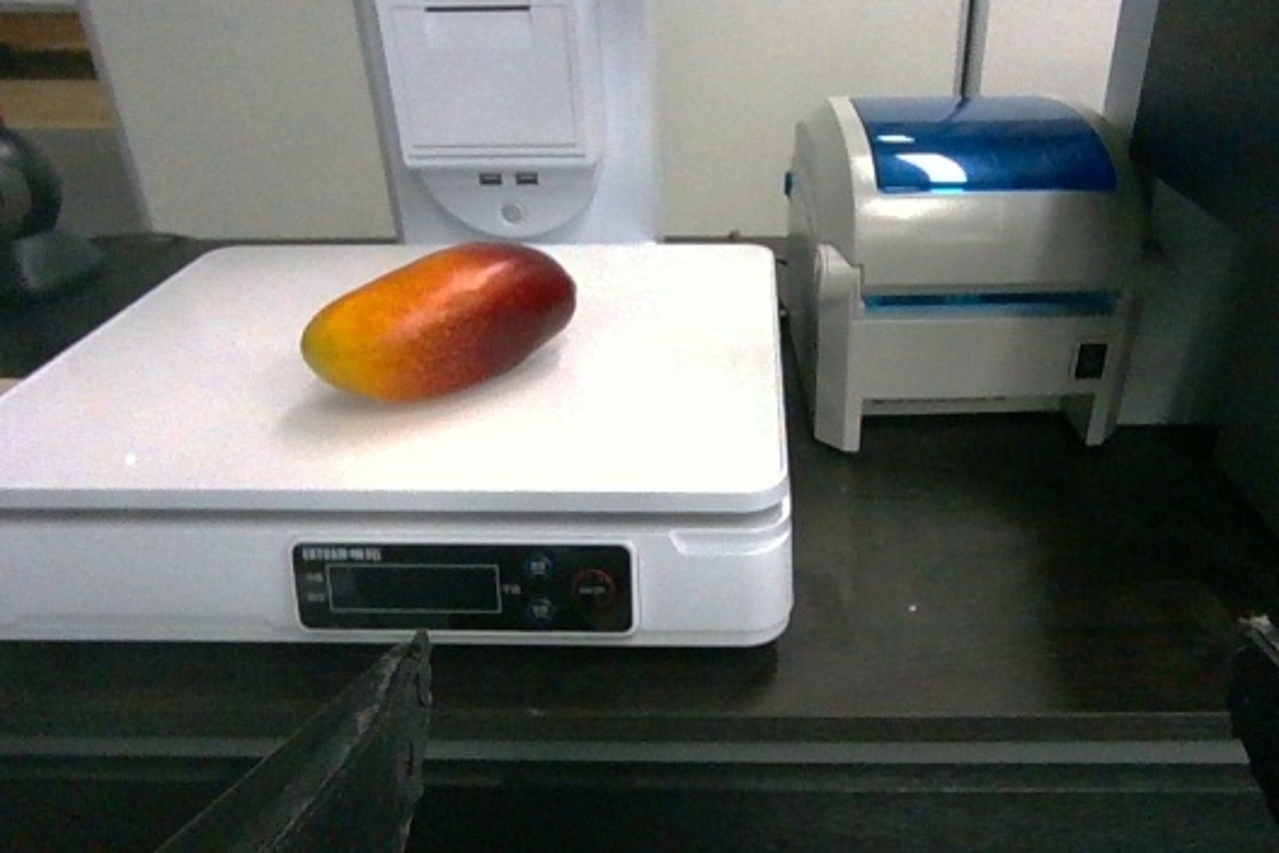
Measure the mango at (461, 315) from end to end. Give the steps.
Actual size ≈ 11.3 cm
Endpoints: (323, 377), (564, 270)
Size in the image = √((564 − 323)² + (377 − 270)²) = 264 px
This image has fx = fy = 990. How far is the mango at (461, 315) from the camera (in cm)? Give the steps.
Distance from the camera = focal length × actual size ÷ size in the image = 990 × 11.3 ÷ 264 = 42.4 cm
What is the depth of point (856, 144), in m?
0.51
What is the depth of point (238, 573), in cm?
37.9
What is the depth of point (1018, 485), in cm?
53.1
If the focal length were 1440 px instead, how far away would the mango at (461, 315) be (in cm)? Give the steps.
Distance from the camera = focal length × actual size ÷ size in the image = 1440 × 11.3 ÷ 264 = 61.6 cm
